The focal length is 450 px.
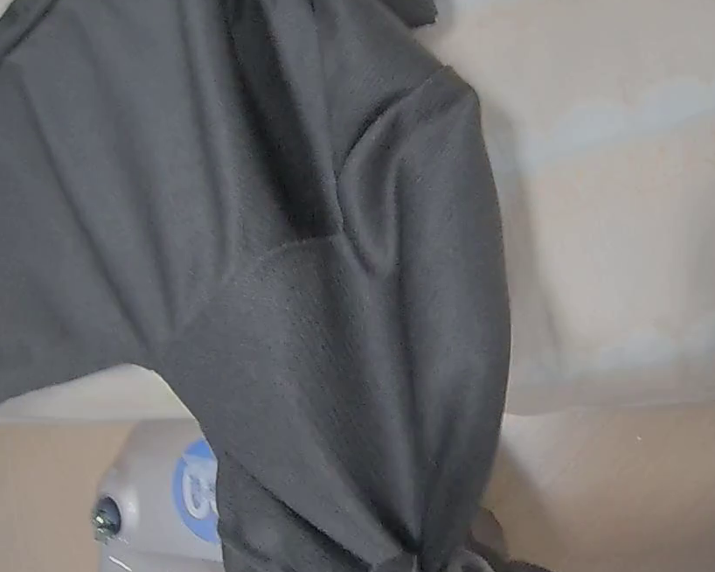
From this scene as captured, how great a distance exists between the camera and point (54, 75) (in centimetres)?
26.5

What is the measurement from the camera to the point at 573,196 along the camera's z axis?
129 millimetres

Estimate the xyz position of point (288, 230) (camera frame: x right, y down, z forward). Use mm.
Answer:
(-23, -18, 150)

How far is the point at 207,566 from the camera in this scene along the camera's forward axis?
13.86 inches

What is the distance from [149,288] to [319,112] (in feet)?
0.322

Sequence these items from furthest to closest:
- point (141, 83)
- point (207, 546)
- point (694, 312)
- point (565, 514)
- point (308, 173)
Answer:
point (565, 514), point (207, 546), point (141, 83), point (308, 173), point (694, 312)

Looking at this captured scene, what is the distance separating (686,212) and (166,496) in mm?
440

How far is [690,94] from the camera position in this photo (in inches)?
4.57

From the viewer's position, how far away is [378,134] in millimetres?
126

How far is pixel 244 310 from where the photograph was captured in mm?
147

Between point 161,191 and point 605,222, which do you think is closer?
point 605,222

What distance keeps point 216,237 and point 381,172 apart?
0.220 feet

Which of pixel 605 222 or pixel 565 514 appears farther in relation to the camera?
pixel 565 514

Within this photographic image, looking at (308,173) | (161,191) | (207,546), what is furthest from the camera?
(207,546)

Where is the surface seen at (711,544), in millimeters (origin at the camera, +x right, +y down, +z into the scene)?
(366, 267, 339)

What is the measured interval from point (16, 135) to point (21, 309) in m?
0.131

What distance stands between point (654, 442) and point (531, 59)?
0.424 meters

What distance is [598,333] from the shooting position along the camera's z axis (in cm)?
12.4

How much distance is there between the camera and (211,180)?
169mm

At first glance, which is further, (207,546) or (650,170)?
(207,546)

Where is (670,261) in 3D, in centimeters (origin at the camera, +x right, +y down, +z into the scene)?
(9.2, -0.9, 11.5)

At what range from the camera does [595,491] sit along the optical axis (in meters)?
0.402

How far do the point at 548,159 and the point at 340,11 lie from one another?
0.281 feet
